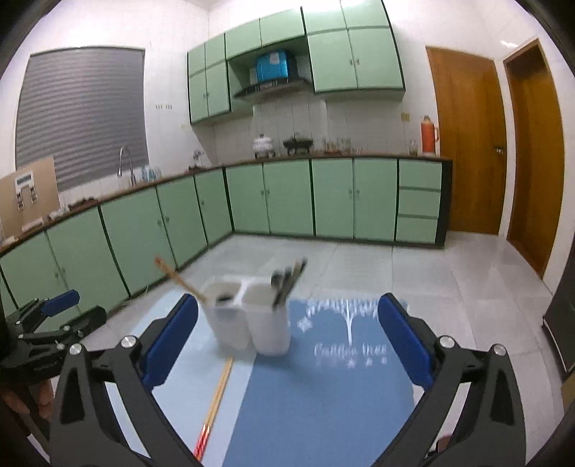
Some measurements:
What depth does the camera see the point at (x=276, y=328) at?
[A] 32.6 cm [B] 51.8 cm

A

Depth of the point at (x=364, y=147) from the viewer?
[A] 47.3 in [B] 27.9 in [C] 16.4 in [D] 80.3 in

D

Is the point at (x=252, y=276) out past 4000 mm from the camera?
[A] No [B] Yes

A

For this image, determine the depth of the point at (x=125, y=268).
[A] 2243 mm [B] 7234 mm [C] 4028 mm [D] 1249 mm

D

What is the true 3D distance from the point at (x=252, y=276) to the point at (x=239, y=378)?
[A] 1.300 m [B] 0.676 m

A

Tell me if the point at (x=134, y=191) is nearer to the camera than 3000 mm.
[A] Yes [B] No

A

